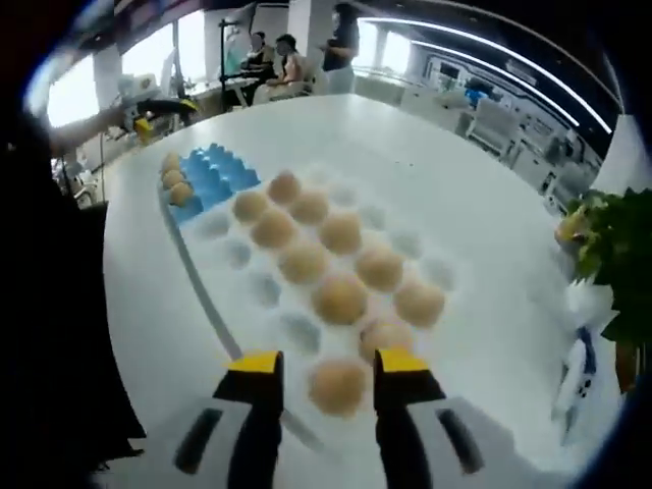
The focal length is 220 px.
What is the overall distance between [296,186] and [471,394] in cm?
31.0

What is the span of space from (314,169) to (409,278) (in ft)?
0.728

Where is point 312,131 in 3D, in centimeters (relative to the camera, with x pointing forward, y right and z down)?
(48.9, -4.2, -30.6)

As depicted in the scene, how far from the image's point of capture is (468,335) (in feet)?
0.603

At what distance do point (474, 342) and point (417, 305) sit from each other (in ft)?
0.321

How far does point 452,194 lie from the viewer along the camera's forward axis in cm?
36.4

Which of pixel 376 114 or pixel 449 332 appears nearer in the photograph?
pixel 449 332

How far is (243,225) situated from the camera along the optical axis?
22.6 cm

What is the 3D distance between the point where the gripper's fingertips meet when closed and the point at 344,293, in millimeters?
49

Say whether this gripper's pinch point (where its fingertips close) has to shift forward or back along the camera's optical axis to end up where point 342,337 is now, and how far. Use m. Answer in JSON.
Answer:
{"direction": "forward", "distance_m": 0.032}

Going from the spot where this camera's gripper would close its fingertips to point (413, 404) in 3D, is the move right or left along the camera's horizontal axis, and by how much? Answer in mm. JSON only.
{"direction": "right", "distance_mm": 18}

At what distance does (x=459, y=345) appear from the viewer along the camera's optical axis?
0.176 meters

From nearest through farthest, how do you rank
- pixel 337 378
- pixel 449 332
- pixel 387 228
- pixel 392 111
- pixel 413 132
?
pixel 337 378
pixel 449 332
pixel 387 228
pixel 413 132
pixel 392 111

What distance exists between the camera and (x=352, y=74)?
4.682ft

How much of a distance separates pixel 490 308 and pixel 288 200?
0.291 meters

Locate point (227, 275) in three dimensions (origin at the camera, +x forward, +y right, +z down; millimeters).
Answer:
(187, -96, 23)

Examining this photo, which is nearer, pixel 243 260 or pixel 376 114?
pixel 243 260

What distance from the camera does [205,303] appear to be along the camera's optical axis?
7.51 inches

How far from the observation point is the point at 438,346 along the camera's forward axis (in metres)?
0.176

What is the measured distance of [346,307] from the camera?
0.548 feet

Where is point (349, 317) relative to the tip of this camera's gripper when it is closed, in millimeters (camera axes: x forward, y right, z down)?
(39, 6, -2)

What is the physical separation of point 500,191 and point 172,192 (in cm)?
72.2

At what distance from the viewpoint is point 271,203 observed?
0.251m

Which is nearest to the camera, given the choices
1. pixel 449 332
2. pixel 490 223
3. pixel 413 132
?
pixel 449 332

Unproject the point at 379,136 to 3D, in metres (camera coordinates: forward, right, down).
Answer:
(0.513, 0.138, -0.315)

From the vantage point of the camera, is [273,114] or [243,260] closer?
[243,260]

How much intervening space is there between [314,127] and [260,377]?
22.94 inches
